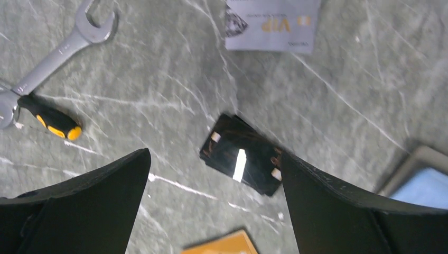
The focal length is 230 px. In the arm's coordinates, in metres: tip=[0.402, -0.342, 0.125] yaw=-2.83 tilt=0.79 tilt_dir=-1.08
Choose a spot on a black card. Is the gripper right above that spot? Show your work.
Black card: at (242, 154)
Spot straight below the gripper: (234, 134)
Gap right in the image ≈ 0.008 m
Gap up in the image ≈ -0.023 m
Image right, in the arm's axes = (cos(yaw), sin(yaw)) = (cos(-2.83), sin(-2.83)) = (-0.952, -0.307)
Image up, in the arm's axes = (-sin(yaw), cos(yaw)) = (0.307, -0.952)
Move = gap right × image right + gap up × image up = 0.008 × (-0.952, -0.307) + (-0.023) × (0.307, -0.952) = (-0.015, 0.019) m
Goal = tip + move = (0.402, -0.342) + (-0.015, 0.019) = (0.387, -0.323) m
Distance to move = √((-0.015)² + 0.019²) = 0.024 m
Lined up (within 0.02 m)? 0.024 ≥ 0.02, so no
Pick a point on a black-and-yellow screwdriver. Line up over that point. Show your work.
Black-and-yellow screwdriver: at (53, 119)
Spot straight below the gripper: (234, 134)
Gap right in the image ≈ -0.211 m
Gap up in the image ≈ 0.012 m
Image right, in the arm's axes = (cos(yaw), sin(yaw)) = (cos(-2.83), sin(-2.83)) = (-0.952, -0.307)
Image up, in the arm's axes = (-sin(yaw), cos(yaw)) = (0.307, -0.952)
Move = gap right × image right + gap up × image up = -0.211 × (-0.952, -0.307) + 0.012 × (0.307, -0.952) = (0.205, 0.053) m
Goal = tip + move = (0.402, -0.342) + (0.205, 0.053) = (0.607, -0.289) m
Distance to move = √(0.205² + 0.053²) = 0.212 m
Lined up before the move (within 0.02 m)? 0.212 ≥ 0.02, so no
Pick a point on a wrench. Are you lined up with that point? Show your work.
Wrench: at (64, 50)
Spot straight below the gripper: (234, 134)
Gap right in the image ≈ -0.202 m
Gap up in the image ≈ 0.093 m
Image right, in the arm's axes = (cos(yaw), sin(yaw)) = (cos(-2.83), sin(-2.83)) = (-0.952, -0.307)
Image up, in the arm's axes = (-sin(yaw), cos(yaw)) = (0.307, -0.952)
Move = gap right × image right + gap up × image up = -0.202 × (-0.952, -0.307) + 0.093 × (0.307, -0.952) = (0.221, -0.027) m
Goal = tip + move = (0.402, -0.342) + (0.221, -0.027) = (0.623, -0.369) m
Distance to move = √(0.221² + (-0.027)²) = 0.223 m
Lined up (within 0.02 m)? 0.223 ≥ 0.02, so no
